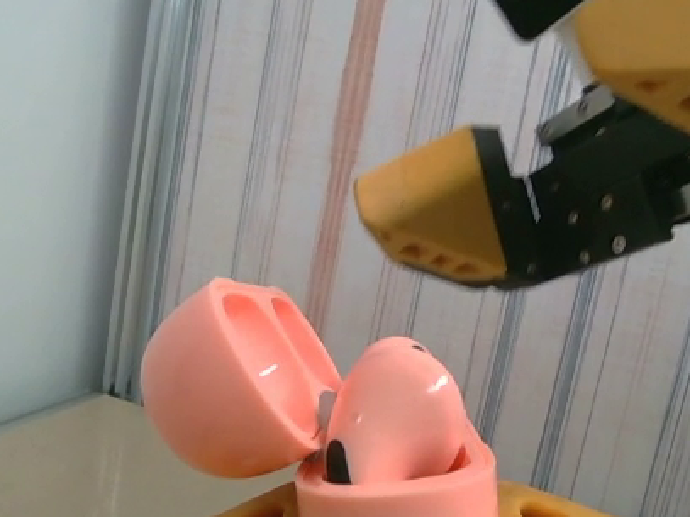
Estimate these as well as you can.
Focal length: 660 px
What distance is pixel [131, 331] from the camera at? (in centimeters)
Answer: The camera is 88.6 cm from pixel [131, 331].
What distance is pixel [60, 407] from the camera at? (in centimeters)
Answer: The camera is 77.7 cm from pixel [60, 407].
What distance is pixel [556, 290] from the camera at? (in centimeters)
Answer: The camera is 69.0 cm from pixel [556, 290].
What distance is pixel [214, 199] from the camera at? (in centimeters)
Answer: The camera is 84.0 cm from pixel [214, 199].
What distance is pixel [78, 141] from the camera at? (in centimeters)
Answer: The camera is 83.1 cm from pixel [78, 141].
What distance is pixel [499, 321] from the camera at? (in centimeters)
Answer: The camera is 71.6 cm from pixel [499, 321].
